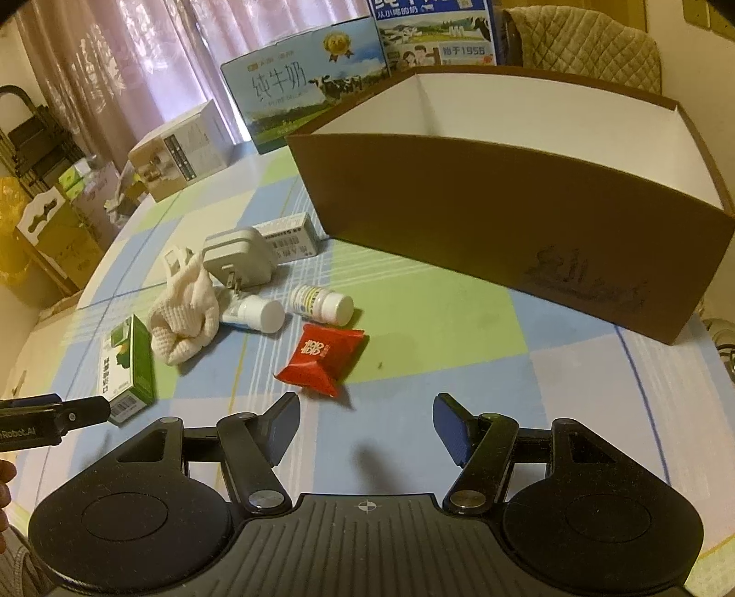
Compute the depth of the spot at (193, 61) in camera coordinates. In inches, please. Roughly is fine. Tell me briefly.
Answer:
I'd estimate 42 inches.
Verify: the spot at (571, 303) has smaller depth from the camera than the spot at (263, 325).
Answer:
yes
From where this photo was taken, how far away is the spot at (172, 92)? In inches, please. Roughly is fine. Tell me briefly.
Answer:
Looks like 46 inches.
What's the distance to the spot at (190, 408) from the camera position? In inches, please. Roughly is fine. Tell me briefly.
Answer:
Somewhere near 10 inches.
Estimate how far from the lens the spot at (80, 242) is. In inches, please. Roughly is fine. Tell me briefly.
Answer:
Looks like 37 inches.
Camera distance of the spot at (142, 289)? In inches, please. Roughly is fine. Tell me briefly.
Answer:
Maybe 16 inches.
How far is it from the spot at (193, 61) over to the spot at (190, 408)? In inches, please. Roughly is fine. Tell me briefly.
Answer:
Estimated: 62 inches.
